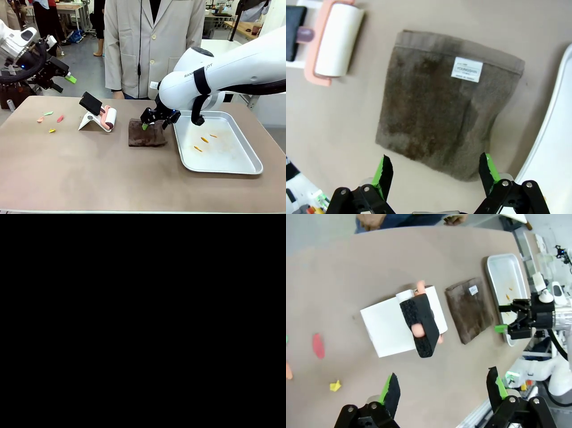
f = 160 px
- farther object (the spot at pixel 418,79 | the spot at pixel 317,185): spot at pixel 317,185
- less depth (the spot at pixel 307,93 vs the spot at pixel 538,178): spot at pixel 538,178
- 3D dist the spot at pixel 405,101 to the white label at pixel 466,69 (cm): 9
- distance the spot at pixel 418,79 to the spot at pixel 398,63 (cm): 4
- the spot at pixel 538,178 → the spot at pixel 317,185 length (cm): 50
- range the spot at pixel 386,125 to the spot at pixel 307,93 (cm): 23
- farther-by the spot at pixel 398,63 vs the white label at pixel 466,69 (cm): 3
- the spot at pixel 386,125 range from camera (cm): 22
